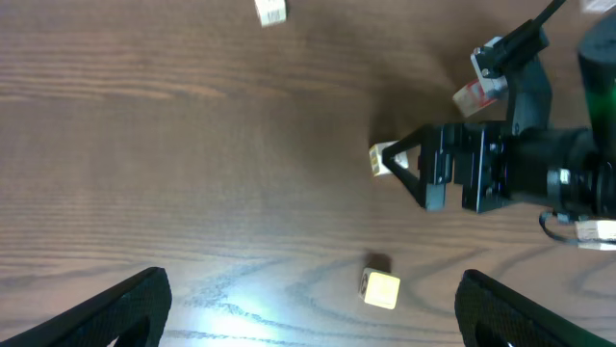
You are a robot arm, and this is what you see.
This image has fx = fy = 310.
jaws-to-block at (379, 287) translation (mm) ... 68 right, 161 down and 154 forward
